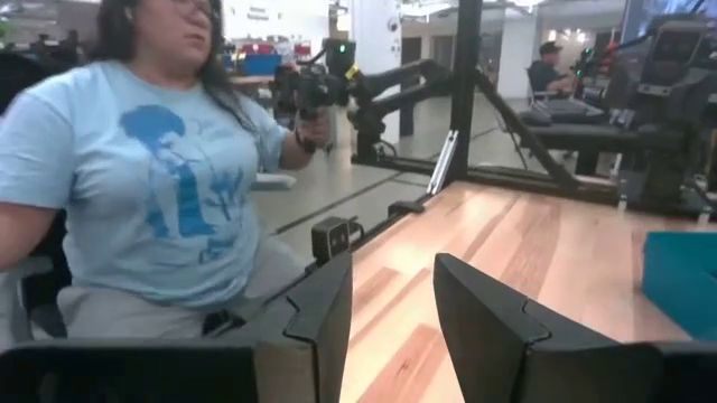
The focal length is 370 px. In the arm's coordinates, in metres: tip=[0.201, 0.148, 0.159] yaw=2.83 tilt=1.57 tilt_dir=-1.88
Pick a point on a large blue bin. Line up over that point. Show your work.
Large blue bin: pixel (670, 272)
Going straight down, the gripper lands: below the image
Error right in the image ≈ 0.300 m
Error up in the image ≈ 0.214 m
Image right, in the arm's axes = (cos(yaw), sin(yaw)) = (cos(2.83), sin(2.83)) = (-0.952, 0.307)
Image up, in the arm's axes = (-sin(yaw), cos(yaw)) = (-0.307, -0.952)
Move = error right × image right + error up × image up = 0.300 × (-0.952, 0.307) + 0.214 × (-0.307, -0.952) = (-0.351, -0.112) m
New position = tip + move = (0.201, 0.148) + (-0.351, -0.112) = (-0.150, 0.036) m
Length of the move = √((-0.351)² + (-0.112)²) = 0.368 m
Already lined up (within 0.02 m)? 0.368 ≥ 0.02, so no
